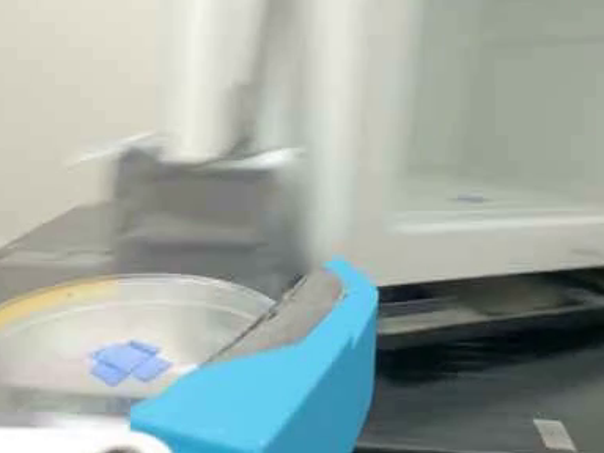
**Question:** Of the spot at (243, 104) and the spot at (148, 238), which has the smaller depth?
**Answer:** The spot at (148, 238).

**Question:** Which has the lower depth value, the spot at (422, 316) or the spot at (522, 63)?
**Answer:** The spot at (422, 316).

**Question:** Depth reading at the spot at (589, 304) (cm)?
**Answer:** 42.3cm.

**Question:** Can you estimate how far the spot at (522, 63) is from the spot at (134, 202) (cm)?
**Answer:** 44.3cm.

**Question:** Checking: how far is the spot at (134, 202) from my camera right now (cm)?
**Answer:** 35.0cm.

